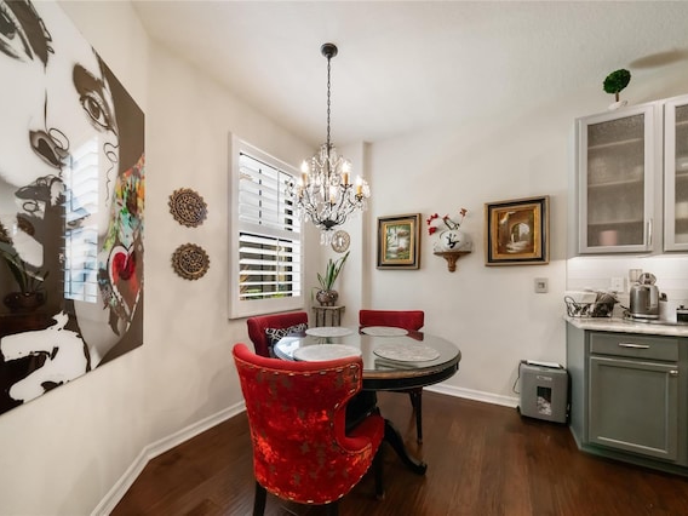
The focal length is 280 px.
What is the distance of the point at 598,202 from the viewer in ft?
7.10

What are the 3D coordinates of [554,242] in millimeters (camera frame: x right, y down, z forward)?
(1883, -136, 2529)

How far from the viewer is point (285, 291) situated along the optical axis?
3.04m

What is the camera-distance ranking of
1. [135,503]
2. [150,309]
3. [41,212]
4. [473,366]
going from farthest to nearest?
[473,366] > [150,309] > [135,503] > [41,212]

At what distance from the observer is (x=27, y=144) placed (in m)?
0.97

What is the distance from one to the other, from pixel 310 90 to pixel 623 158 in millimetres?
2495

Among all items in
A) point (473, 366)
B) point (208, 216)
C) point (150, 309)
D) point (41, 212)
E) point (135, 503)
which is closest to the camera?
point (41, 212)

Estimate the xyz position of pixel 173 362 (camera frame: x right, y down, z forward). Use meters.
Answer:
(-1.23, 0.75, 2.04)

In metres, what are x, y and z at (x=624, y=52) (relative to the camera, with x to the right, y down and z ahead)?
(1.98, -1.45, 1.99)

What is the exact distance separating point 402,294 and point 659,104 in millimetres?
2468

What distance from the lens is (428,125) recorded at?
3062 millimetres

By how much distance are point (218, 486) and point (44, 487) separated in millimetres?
816

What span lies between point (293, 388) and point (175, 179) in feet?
5.87

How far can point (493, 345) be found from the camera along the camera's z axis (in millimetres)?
2759

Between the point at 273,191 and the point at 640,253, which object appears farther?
the point at 273,191

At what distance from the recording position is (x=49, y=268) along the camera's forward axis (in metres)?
1.06

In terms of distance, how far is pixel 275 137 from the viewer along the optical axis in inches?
117

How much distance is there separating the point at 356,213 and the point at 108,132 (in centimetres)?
225

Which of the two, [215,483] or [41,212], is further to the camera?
[215,483]

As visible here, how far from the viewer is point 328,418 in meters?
1.06

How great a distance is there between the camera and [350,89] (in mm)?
2453

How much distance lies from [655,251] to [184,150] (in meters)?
3.45
